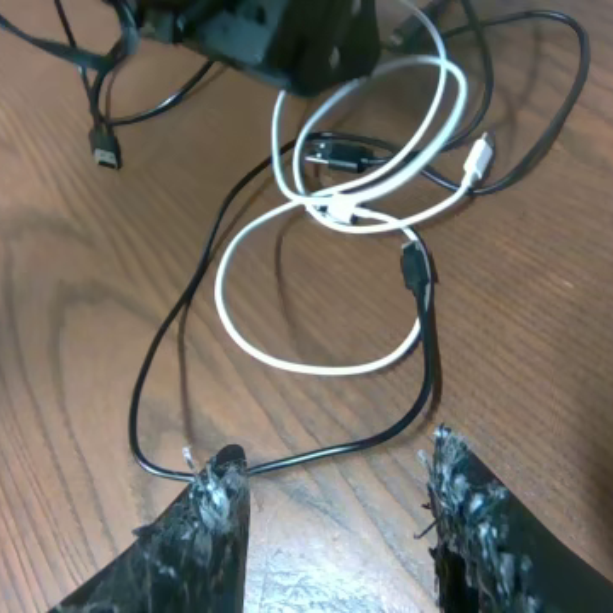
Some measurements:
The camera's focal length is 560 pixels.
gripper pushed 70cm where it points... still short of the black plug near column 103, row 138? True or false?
False
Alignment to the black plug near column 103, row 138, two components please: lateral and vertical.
15.0cm left and 1.9cm up should do it.
